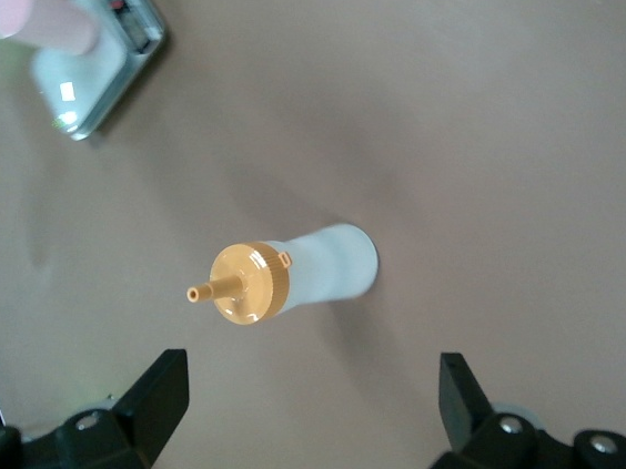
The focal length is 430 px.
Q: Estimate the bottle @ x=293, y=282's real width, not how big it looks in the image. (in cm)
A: About 4.9 cm, judging by the image.
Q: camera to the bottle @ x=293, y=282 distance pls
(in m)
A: Close to 0.287 m.
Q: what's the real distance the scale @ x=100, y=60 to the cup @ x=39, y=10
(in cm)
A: Close to 7.9 cm.
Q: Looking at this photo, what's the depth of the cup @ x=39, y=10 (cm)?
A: About 47.1 cm from the camera.
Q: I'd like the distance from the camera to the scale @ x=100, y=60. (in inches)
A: Roughly 21.1 in.
